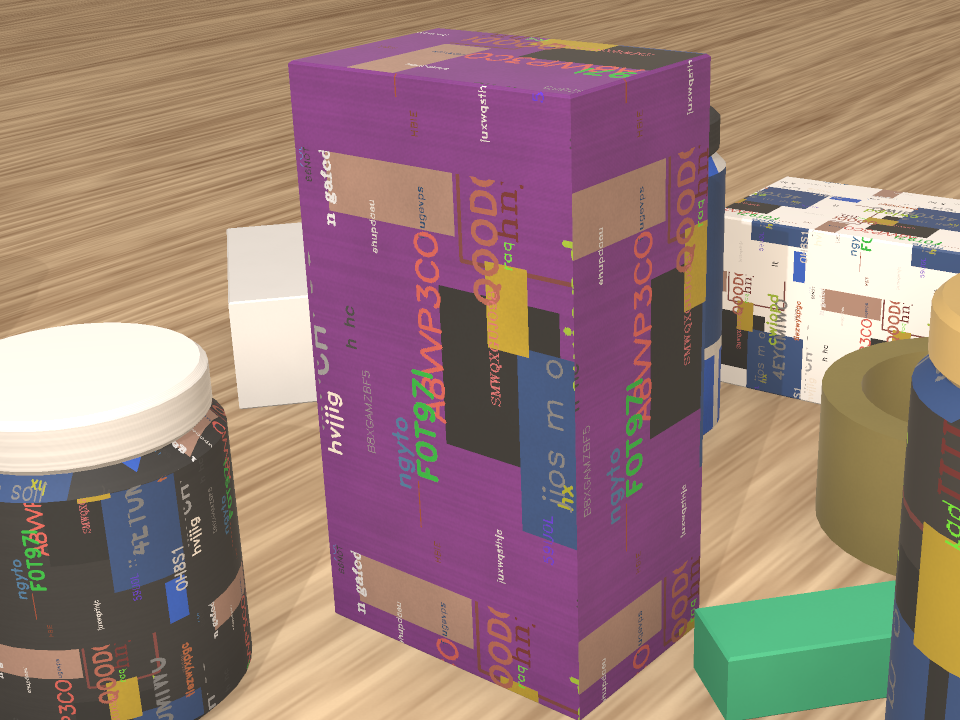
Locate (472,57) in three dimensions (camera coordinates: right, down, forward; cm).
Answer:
(-0.2, -8.1, 39.0)

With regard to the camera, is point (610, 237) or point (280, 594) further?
point (280, 594)

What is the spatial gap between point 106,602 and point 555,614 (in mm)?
119

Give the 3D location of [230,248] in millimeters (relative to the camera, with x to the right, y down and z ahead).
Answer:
(-115, -51, 670)

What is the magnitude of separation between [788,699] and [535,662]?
0.07 meters

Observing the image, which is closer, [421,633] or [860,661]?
[860,661]

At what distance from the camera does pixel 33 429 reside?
0.36m

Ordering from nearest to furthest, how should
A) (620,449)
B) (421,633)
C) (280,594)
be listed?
(620,449), (421,633), (280,594)

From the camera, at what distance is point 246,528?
1.699 ft

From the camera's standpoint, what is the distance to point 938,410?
11.82 inches

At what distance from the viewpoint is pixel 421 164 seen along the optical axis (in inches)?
14.81

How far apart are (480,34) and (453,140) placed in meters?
0.07

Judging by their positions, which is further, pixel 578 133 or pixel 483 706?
pixel 483 706

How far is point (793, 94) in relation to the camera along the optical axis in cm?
117.2

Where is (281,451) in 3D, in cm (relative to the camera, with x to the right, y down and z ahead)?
(-7.9, 3.6, 57.7)

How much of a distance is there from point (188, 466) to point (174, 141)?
759 millimetres

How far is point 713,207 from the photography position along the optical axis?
1.744ft

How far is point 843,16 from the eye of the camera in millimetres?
1529

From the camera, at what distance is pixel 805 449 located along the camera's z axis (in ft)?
1.84

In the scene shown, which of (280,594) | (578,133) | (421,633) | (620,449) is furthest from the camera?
(280,594)

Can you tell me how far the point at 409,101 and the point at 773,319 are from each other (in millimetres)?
271

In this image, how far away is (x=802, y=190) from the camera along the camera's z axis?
0.63 metres

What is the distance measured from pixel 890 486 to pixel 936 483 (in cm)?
16.2
